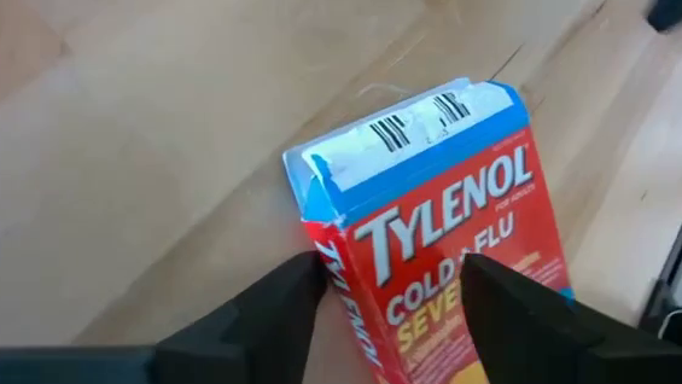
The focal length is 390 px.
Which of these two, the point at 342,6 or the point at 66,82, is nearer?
the point at 66,82

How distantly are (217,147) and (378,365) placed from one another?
62mm

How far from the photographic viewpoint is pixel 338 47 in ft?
0.292

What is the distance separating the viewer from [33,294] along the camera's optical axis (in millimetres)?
67

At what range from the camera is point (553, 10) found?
4.67 inches

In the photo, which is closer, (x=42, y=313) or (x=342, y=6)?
(x=42, y=313)

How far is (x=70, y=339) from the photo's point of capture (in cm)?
6.9

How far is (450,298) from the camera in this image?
0.311ft

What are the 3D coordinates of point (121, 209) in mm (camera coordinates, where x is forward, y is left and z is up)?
(72, 40, -3)

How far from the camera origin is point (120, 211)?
0.072 metres

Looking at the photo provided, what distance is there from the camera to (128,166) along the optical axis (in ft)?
0.237

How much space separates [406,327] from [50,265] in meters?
0.070

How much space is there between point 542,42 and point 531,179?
46 mm

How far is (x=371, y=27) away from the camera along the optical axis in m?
0.092

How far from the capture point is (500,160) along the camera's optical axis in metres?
0.097

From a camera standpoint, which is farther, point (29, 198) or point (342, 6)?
point (342, 6)

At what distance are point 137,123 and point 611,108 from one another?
14.5cm

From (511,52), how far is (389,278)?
75mm

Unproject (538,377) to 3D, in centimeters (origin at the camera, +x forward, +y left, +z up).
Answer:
(6.6, -3.5, -3.2)

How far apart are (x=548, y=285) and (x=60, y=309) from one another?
11.6 centimetres

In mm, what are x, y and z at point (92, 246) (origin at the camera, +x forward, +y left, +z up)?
(70, 44, -10)
